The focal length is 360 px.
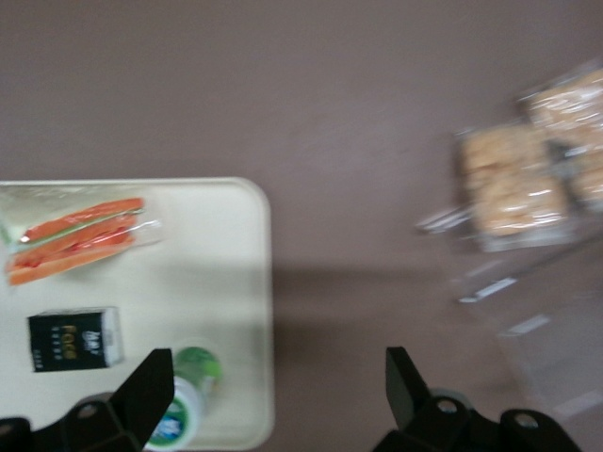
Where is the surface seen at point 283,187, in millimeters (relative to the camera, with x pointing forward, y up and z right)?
(353, 38, -22)

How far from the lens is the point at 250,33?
34.6cm

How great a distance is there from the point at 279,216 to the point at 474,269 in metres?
0.20

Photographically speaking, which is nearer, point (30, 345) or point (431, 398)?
point (431, 398)

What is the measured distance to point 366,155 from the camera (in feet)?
1.15

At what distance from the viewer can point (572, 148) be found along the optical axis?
31.3 cm

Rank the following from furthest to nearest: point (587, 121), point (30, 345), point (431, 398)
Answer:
1. point (30, 345)
2. point (587, 121)
3. point (431, 398)

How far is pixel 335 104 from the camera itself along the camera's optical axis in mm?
347

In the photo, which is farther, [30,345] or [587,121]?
[30,345]

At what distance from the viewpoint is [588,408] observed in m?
0.36

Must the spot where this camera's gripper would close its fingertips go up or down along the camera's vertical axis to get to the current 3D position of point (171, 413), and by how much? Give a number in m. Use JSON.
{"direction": "down", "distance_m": 0.093}

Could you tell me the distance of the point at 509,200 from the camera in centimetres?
29.6

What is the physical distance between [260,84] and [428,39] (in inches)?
6.49

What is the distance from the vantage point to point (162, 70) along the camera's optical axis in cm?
35.0

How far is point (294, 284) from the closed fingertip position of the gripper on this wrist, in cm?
20.3

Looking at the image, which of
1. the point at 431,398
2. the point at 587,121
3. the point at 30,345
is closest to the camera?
the point at 431,398

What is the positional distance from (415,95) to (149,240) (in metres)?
0.29

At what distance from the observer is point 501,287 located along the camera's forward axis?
0.35 metres

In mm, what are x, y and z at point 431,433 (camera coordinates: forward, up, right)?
(85, -49, 30)

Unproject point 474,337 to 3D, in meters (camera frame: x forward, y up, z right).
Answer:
(0.356, -0.110, 0.166)

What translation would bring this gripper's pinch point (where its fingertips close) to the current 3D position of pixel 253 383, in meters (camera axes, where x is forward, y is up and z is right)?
(0.207, -0.104, -0.042)

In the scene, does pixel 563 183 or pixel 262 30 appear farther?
pixel 262 30

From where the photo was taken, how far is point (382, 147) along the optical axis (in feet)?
1.14

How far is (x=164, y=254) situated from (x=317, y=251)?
0.15m

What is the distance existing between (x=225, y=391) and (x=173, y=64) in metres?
0.33

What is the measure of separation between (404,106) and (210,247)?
0.23 meters

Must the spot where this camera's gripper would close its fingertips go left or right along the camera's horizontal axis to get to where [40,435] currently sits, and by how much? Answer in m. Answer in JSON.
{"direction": "left", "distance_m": 0.060}
